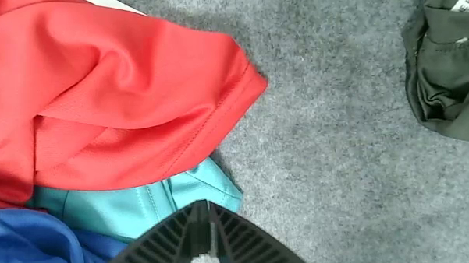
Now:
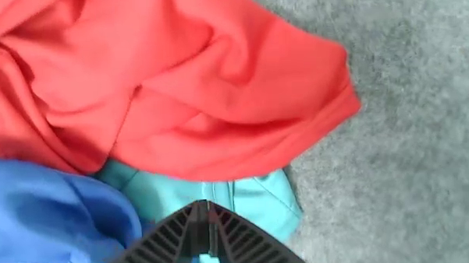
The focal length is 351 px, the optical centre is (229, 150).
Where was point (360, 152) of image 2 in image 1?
[281, 126]
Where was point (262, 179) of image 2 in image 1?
[193, 171]
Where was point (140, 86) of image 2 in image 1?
[39, 116]
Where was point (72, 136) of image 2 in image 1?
out of view
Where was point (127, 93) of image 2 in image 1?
[28, 127]
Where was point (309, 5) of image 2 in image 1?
[198, 0]
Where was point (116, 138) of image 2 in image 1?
[35, 168]
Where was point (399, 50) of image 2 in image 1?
[291, 23]
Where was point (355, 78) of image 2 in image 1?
[257, 58]
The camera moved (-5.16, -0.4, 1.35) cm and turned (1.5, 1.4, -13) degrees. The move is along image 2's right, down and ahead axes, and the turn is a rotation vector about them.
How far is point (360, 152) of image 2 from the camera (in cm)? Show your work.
Match in image 1: (281, 126)
Lens distortion: small
Corrected for the turn = (281, 126) rotated by (-1.5, -1.4, 13) degrees = (275, 146)
Shift in x = 275 − 360 = -85 px
Pixels from centre = 275 − 229 = 46 px
Depth = (focal length × move right − pixels from centre × move ahead) ÷ shift = (351 × (-5.16) − 46 × 1.35) ÷ (-85) = (-1811.16 − 62.1) ÷ (-85) = -1873.26 ÷ (-85) = 22.0 cm
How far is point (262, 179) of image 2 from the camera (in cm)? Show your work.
Match in image 1: (193, 171)
Lens distortion: small
Corrected for the turn = (193, 171) rotated by (-1.5, -1.4, 13) degrees = (179, 171)
Shift in x = 179 − 262 = -83 px
Pixels from centre = 179 − 229 = -50 px
Depth = (focal length × move right − pixels from centre × move ahead) ÷ shift = (351 × (-5.16) − (-50) × 1.35) ÷ (-83) = (-1811.16 − (-67.5)) ÷ (-83) = -1743.66 ÷ (-83) = 21.0 cm
